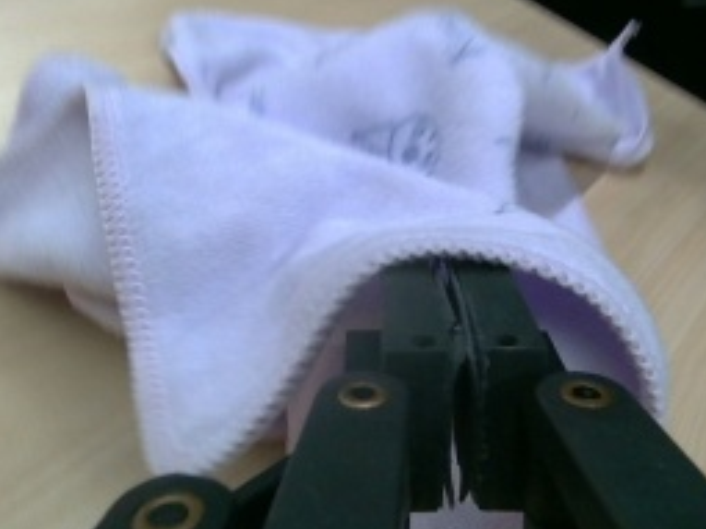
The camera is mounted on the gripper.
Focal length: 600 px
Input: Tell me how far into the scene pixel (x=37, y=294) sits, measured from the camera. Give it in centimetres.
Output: 22.4 centimetres
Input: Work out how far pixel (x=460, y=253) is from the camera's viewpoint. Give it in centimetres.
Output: 10.5 centimetres
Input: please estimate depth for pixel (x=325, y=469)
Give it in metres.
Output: 0.060 metres
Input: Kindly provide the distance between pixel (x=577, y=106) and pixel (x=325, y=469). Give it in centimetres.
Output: 34.6 centimetres
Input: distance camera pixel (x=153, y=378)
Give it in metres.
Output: 0.130 metres
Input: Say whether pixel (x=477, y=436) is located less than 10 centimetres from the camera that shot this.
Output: yes
